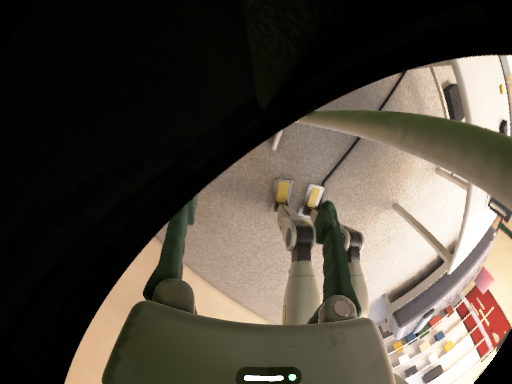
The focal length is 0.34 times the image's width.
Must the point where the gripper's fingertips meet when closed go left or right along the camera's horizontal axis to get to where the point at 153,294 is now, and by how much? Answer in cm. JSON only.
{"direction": "left", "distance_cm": 4.6}

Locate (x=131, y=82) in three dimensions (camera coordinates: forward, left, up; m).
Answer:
(0.101, 0.106, 0.093)

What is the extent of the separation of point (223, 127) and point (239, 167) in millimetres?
273

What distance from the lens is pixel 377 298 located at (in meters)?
1.69

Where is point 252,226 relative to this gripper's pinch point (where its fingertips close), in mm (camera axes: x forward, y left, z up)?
(988, 27, -222)

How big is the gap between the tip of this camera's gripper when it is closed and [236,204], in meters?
0.93

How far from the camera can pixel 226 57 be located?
0.18 m

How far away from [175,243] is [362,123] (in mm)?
204

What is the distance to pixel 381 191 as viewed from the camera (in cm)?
103.5

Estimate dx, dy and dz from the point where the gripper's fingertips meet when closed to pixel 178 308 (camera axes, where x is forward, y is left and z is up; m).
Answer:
(-0.123, 0.034, -0.035)

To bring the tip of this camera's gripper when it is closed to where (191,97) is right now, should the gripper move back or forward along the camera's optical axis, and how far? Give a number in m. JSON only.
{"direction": "forward", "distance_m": 0.069}

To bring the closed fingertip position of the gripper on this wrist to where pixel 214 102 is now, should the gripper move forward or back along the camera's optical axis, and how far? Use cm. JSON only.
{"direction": "forward", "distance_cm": 20.4}

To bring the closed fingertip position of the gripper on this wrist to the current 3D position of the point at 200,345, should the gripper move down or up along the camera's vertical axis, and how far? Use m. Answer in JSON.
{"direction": "down", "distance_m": 0.034}

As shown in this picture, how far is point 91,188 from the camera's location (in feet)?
0.66

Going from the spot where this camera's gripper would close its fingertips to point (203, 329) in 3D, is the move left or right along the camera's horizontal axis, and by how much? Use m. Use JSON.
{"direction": "left", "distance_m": 0.020}

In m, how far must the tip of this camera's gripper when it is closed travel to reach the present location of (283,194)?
0.85

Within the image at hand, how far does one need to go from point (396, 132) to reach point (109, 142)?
0.30 meters

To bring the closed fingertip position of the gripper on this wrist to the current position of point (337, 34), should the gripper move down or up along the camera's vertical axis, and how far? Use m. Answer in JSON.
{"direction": "up", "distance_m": 0.067}

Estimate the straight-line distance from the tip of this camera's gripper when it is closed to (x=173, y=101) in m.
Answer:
0.19

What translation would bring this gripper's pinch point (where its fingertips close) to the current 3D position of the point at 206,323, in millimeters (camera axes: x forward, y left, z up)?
(-133, 19, -31)
